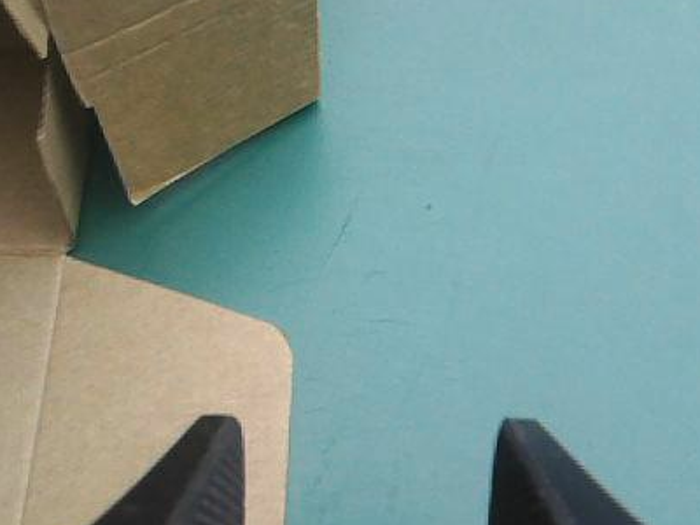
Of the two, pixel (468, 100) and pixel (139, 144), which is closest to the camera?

Pixel (139, 144), it seems.

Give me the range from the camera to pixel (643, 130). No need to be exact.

Roughly 39 cm from the viewpoint.

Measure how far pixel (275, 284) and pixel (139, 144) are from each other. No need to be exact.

Just about 8 cm.

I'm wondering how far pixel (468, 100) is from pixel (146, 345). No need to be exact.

roughly 18 cm

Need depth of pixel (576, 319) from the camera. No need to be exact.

I'd estimate 36 cm.

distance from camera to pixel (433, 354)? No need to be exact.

It's about 35 cm away.

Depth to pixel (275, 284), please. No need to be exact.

About 36 cm.

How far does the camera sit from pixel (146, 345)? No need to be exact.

Around 35 cm.

